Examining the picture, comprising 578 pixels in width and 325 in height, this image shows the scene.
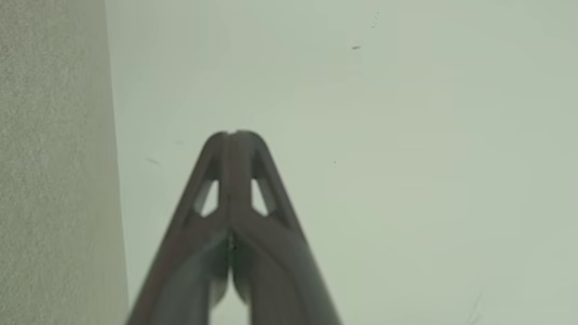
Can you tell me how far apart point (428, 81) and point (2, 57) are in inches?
19.58

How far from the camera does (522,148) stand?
657mm

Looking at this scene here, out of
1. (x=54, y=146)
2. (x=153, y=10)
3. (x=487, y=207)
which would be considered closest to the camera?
(x=54, y=146)

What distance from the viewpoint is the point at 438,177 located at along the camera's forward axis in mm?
683

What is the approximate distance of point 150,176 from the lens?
67.5cm

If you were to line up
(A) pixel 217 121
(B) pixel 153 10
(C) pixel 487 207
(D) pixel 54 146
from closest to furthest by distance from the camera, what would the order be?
(D) pixel 54 146
(B) pixel 153 10
(A) pixel 217 121
(C) pixel 487 207

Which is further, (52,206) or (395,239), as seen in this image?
(395,239)

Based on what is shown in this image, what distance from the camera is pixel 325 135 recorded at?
64.6 cm

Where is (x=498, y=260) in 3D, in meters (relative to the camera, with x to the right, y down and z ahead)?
(0.273, 0.128, 0.760)

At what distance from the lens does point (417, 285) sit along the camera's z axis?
786mm

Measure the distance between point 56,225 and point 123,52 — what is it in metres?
0.341

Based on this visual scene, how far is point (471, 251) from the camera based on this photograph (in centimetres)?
74.9

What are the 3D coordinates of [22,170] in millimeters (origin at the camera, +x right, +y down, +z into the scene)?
(-119, 4, 224)

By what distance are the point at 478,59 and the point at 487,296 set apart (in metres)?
0.365

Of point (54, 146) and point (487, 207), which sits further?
point (487, 207)

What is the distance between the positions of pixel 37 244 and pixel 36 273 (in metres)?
0.016

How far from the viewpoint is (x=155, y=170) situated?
26.41 inches

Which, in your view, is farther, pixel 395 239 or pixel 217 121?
pixel 395 239

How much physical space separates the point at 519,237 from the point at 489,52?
0.270 metres

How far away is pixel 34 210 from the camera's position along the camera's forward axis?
242mm

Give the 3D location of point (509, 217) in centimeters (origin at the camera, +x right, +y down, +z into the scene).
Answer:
(27.3, 6.7, 71.7)

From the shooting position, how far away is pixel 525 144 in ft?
2.146

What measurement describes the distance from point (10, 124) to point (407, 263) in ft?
2.090
